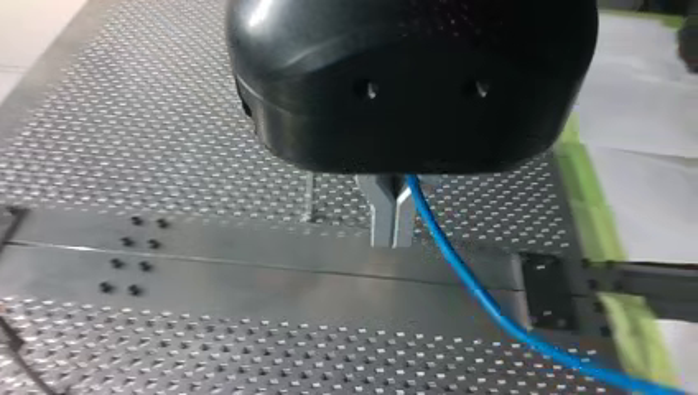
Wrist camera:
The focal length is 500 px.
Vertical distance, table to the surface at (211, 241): 0.00 m
